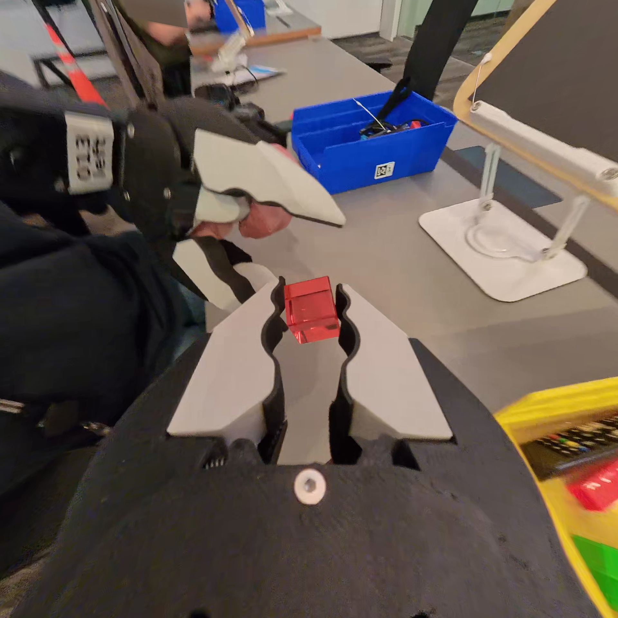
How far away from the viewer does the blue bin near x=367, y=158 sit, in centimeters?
51.2
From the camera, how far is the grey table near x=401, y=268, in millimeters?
428
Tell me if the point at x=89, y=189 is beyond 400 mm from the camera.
Nope.
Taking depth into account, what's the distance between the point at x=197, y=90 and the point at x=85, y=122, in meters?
1.070
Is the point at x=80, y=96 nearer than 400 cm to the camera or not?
Yep.
